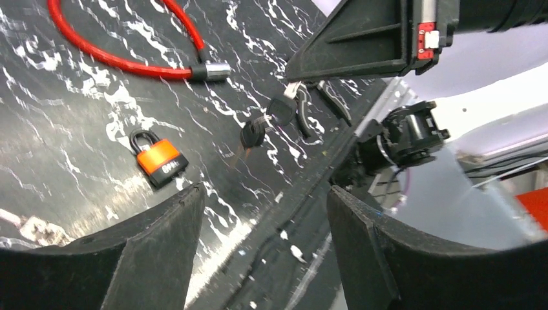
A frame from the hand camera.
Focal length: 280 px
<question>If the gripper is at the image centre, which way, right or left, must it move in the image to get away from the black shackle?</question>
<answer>right</answer>
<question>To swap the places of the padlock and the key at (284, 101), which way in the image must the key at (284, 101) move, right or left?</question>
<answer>left</answer>
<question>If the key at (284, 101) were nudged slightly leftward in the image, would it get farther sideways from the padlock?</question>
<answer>no</answer>
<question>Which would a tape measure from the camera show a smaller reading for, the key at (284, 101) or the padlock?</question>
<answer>the key</answer>
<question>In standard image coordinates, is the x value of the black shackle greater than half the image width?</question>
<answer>no</answer>
